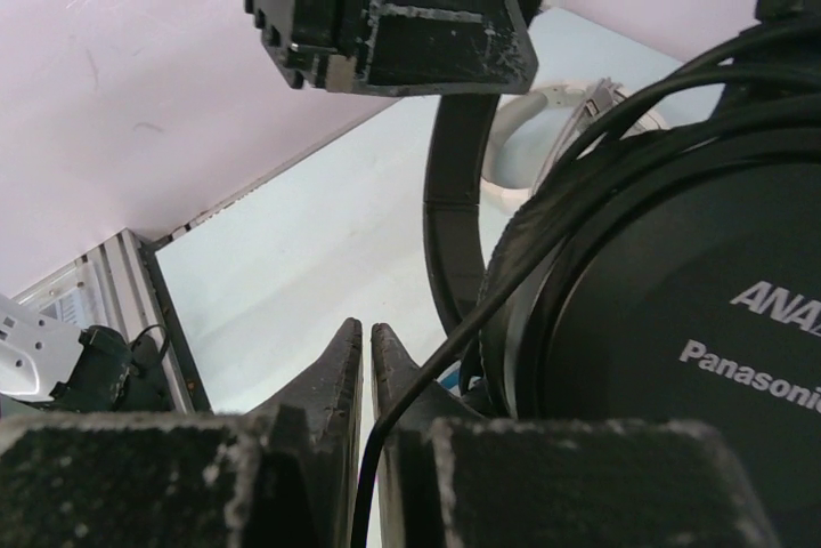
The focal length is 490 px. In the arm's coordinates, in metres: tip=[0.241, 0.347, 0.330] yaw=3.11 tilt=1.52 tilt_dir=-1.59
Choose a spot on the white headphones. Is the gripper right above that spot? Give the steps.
White headphones: pixel (585, 96)
Where the gripper would land: (476, 520)
Offset right in the picture ≈ 0.168 m
Offset up in the picture ≈ 0.356 m
Picture right, in the arm's axes = (cos(yaw), sin(yaw)) = (cos(3.11), sin(3.11)) = (-1.000, 0.032)
Picture up, in the arm's axes = (-sin(yaw), cos(yaw)) = (-0.032, -1.000)
Move = offset right * picture right + offset up * picture up = 0.168 * (-1.000, 0.032) + 0.356 * (-0.032, -1.000) = (-0.179, -0.351) m
New position = tip + move = (0.241, 0.347) + (-0.179, -0.351) = (0.062, -0.004) m
Distance to move = sqrt((-0.179)^2 + (-0.351)^2) = 0.394 m
Lined up (within 0.02 m)? 0.394 >= 0.02, so no
